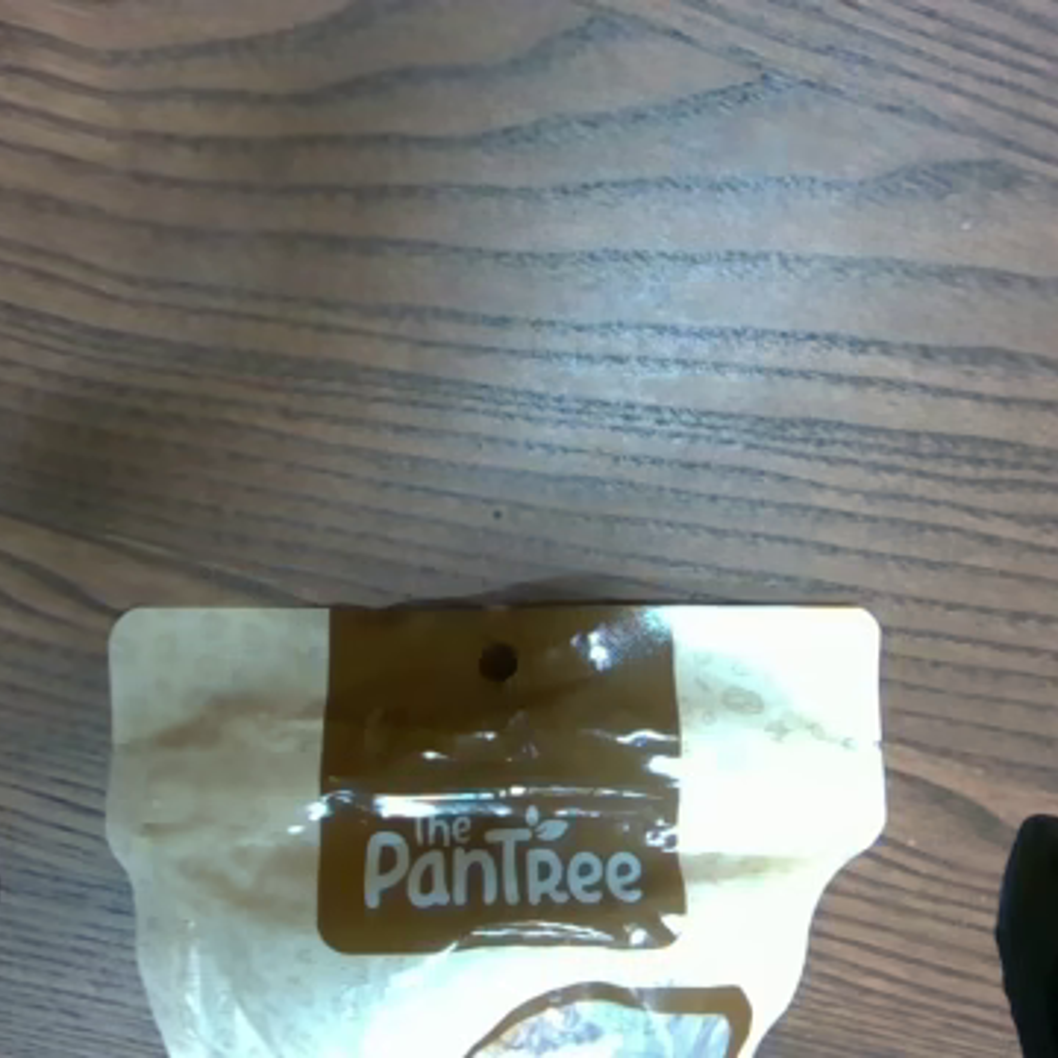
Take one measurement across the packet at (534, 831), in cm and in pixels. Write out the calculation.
True span ≈ 16.6 cm
Endpoints: (110, 831), (877, 831)
Span in pixels = 877 − 110 = 767 px
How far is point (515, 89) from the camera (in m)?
0.17
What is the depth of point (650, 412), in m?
0.19
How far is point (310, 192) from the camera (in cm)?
17.7
